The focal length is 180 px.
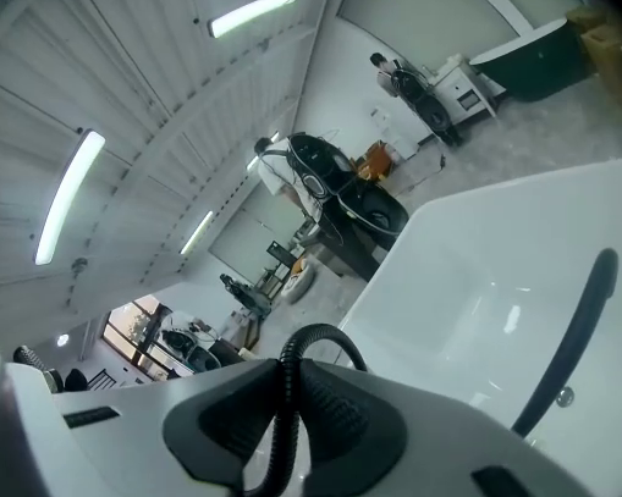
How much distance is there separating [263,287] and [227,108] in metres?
4.833

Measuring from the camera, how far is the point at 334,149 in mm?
1130

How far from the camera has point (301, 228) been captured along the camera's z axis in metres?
6.074

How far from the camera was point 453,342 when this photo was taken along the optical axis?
659 millimetres

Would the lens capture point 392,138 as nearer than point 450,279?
No

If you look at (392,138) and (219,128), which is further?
(392,138)

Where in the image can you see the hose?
(279,414)

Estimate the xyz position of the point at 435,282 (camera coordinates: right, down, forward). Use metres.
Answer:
(0.587, 0.146, 0.779)

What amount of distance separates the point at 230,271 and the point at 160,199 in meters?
3.365

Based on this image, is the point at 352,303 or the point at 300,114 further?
the point at 300,114

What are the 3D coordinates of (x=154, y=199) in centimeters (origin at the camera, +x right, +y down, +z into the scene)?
(-239.0, -83.4, 227.4)

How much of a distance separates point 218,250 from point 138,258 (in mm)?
2827

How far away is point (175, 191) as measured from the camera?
267.3cm

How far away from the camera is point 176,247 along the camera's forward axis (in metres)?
3.909

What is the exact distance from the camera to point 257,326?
4410 mm

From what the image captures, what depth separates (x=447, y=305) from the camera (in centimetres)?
74.5

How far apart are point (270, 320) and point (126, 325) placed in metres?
6.053

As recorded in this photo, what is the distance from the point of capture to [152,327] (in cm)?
488.2
